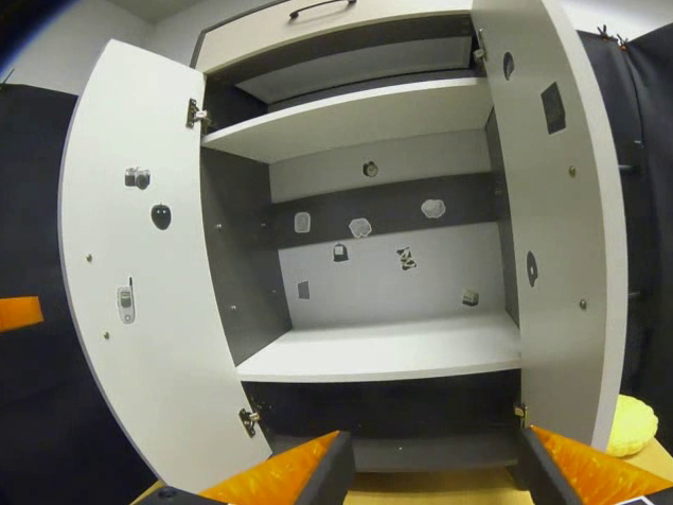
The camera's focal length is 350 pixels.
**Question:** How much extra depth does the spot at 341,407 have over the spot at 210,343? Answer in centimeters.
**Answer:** by 18.1 centimeters

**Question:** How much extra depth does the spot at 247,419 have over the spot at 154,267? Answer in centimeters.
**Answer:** by 9.8 centimeters

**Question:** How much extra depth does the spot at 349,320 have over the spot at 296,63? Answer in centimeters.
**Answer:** by 16.6 centimeters

